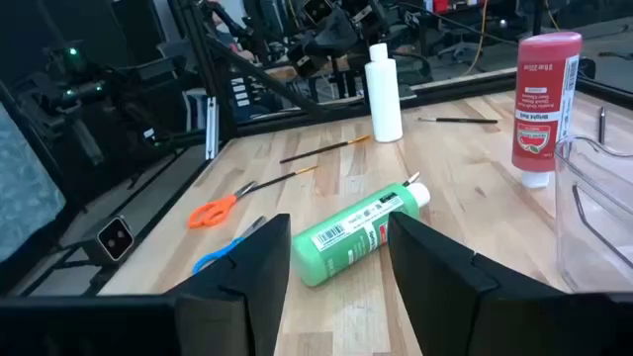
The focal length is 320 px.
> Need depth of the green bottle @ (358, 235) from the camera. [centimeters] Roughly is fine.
About 30 cm.
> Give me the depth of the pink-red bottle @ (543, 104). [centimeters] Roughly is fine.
About 31 cm.
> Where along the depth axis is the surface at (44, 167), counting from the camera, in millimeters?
About 2212 mm.
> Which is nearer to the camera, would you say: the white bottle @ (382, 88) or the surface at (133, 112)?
The white bottle @ (382, 88).
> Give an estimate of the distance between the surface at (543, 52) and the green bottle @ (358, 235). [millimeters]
About 240 mm.
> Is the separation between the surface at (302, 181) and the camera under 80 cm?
Yep.
